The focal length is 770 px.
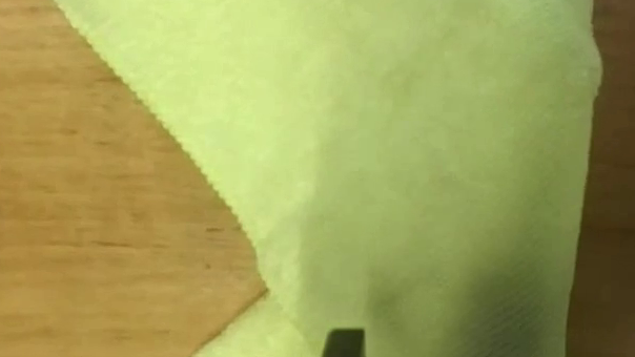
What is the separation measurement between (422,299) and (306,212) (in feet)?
0.141

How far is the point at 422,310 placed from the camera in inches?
8.53

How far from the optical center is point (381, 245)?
0.727ft

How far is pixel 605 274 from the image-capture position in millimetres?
219

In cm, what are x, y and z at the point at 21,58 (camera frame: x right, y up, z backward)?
(-8.8, 3.5, -25.3)

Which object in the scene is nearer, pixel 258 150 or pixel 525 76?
pixel 525 76

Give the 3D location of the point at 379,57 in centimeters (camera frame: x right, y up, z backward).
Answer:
(1.8, 3.4, -22.2)

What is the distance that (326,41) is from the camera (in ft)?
0.746

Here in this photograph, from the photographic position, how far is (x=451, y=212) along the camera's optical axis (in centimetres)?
21.5

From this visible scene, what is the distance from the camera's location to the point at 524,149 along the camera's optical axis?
209 mm

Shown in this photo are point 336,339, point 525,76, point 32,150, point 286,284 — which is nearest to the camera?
point 336,339

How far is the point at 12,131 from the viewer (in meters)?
0.256

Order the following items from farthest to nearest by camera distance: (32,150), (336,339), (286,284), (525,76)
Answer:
(32,150) > (286,284) > (525,76) > (336,339)

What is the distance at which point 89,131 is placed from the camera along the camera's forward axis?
0.820ft

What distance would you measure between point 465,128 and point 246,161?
66 mm

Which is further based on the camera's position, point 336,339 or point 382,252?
point 382,252

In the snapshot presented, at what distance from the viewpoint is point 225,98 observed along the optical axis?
0.237m

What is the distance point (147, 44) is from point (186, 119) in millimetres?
24

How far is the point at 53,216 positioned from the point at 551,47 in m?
0.160

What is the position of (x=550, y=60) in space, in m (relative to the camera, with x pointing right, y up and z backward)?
(0.063, 0.032, -0.205)

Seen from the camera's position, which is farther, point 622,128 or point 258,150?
point 258,150

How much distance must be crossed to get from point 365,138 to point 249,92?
0.123 feet

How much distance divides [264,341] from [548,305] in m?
0.085
